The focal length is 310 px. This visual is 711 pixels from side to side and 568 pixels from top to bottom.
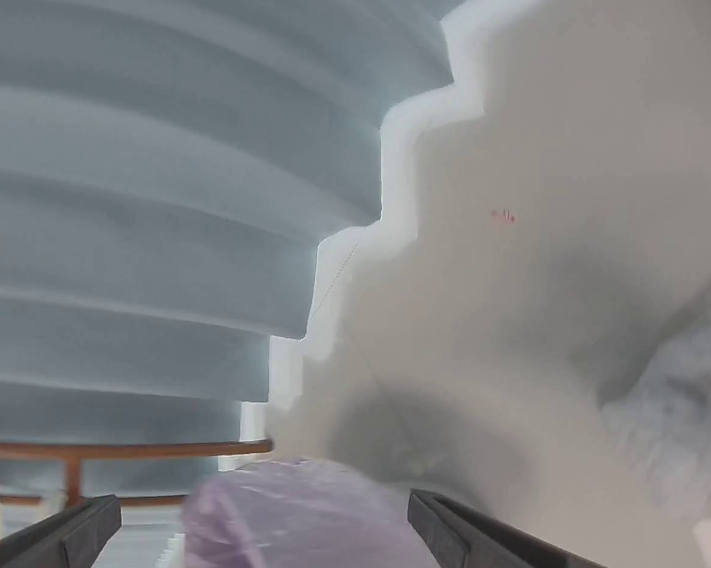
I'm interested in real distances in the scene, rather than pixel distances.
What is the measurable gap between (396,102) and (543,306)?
1.096 ft

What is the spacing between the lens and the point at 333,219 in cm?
43.6

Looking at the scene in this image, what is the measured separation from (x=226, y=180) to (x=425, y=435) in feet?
1.225

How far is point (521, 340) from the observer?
0.279m

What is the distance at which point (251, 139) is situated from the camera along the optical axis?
12.79 inches

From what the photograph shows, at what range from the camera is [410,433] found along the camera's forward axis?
0.344 metres

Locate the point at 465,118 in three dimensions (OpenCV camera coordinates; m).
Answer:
(0.141, -0.203, 0.378)

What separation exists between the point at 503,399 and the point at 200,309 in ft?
1.249

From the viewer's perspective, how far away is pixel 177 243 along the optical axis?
36.9 centimetres

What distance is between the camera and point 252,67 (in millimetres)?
315

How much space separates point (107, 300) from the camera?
1.026ft

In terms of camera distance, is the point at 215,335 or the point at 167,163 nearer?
the point at 167,163

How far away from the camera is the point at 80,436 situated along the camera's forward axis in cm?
42.0

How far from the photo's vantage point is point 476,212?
33.9cm

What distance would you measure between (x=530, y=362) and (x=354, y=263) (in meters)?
0.294

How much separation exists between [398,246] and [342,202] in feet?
0.302

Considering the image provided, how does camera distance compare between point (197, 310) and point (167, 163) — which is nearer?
point (167, 163)

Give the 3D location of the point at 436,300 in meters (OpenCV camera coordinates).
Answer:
(0.092, 0.017, 0.364)

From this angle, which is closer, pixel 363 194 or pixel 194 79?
pixel 194 79

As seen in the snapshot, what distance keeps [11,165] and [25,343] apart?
27.0cm

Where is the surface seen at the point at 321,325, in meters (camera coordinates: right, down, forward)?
(-0.058, 0.069, 0.529)
